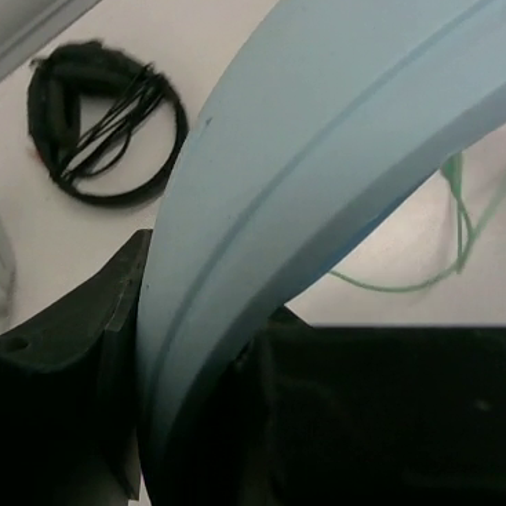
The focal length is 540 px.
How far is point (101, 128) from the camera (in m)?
0.57
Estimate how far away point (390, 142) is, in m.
0.06
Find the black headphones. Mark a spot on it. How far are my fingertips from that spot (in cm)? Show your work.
Where the fingertips would meet: pixel (179, 241), depth ≈ 14.9 cm
Black headphones: pixel (79, 71), depth ≈ 55.3 cm
Forward = object depth - fingertip depth = 55.3 - 14.9 = 40.4 cm
Right of the fingertips ≈ -11.9 cm
Down from the fingertips ≈ -13.1 cm
Total distance = √(forward² + right² + down²) = √(40.4² + (-11.9)² + (-13.1)²) = 44.1 cm
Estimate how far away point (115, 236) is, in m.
0.59
